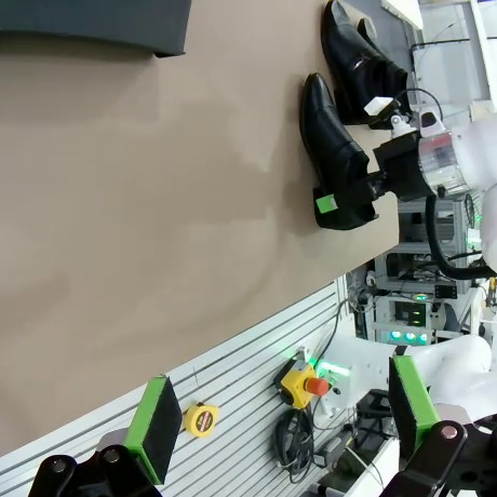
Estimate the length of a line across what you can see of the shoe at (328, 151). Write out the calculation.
Actual size ≈ 8.5 cm
Edges: (309, 155), (359, 146)
Size in the image = √((359 - 309)² + (155 - 146)²) = 51 px
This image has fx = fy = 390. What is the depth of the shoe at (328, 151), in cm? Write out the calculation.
Distance from the camera = focal length · actual size / size in the image = 390 · 8.5 / 51 = 65.0 cm
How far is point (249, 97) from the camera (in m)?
0.531
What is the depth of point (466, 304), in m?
2.511
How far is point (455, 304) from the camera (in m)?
2.543
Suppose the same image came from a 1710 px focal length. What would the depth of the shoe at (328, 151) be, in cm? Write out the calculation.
Distance from the camera = focal length · actual size / size in the image = 1710 · 8.5 / 51 = 285.0 cm
